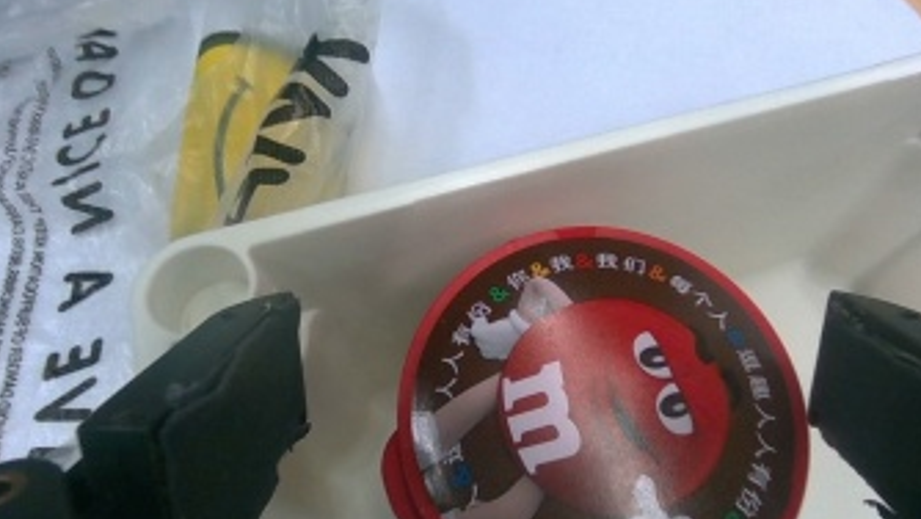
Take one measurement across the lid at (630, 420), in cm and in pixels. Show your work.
Physical span ~ 6.3 cm
Opposite edges: (398, 420), (803, 420)
Apparent span = 803 - 398 = 405 px
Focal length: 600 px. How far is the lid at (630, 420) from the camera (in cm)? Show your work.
Distance from the camera = focal length * physical span / apparent span = 600 * 6.3 / 405 = 9.3 cm
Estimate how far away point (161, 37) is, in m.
0.217
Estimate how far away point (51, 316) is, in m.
0.172
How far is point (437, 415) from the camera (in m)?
0.091
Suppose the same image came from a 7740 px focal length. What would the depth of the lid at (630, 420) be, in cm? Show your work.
Distance from the camera = focal length * physical span / apparent span = 7740 * 6.3 / 405 = 120.4 cm
